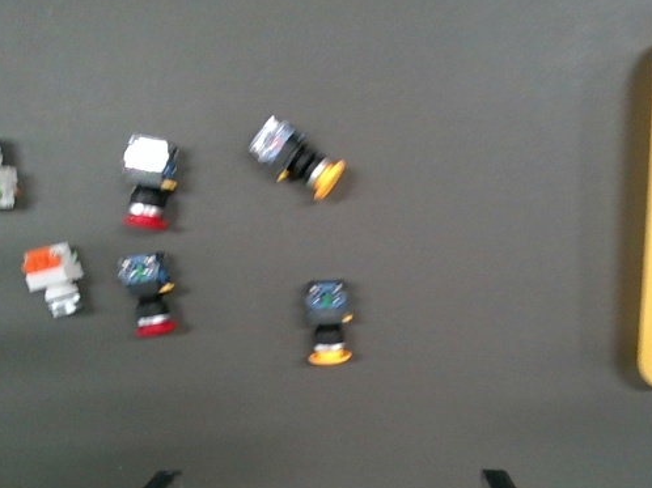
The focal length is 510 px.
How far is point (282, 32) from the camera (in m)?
0.45
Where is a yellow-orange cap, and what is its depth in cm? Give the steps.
Location: (324, 183)
Edge pixels: (314, 197), (342, 159)
Size in the image = sqrt((342 - 314)^2 + (197 - 159)^2) = 47 px
Real size ≈ 4.1 cm
Distance from the camera = focal length * real size / size in the image = 510 * 4.1 / 47 = 44.5 cm
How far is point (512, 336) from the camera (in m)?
0.51
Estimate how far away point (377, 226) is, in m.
0.49
